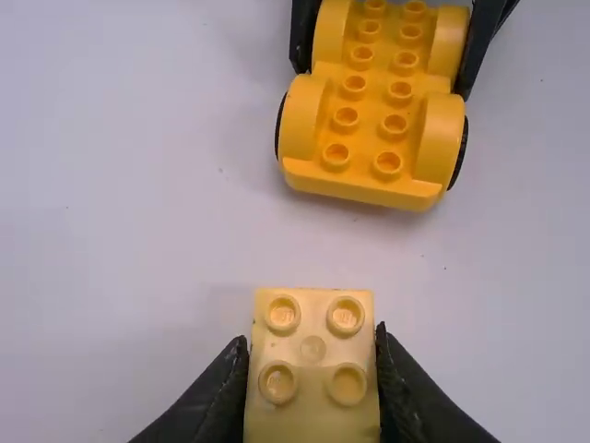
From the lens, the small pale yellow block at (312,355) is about 8.6 cm away.
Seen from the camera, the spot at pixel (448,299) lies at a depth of 11.8 cm.
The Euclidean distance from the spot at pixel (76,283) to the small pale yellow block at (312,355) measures 8.4 cm.
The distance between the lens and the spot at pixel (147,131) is 14.8 cm.
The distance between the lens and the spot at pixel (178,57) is 16.9 cm.
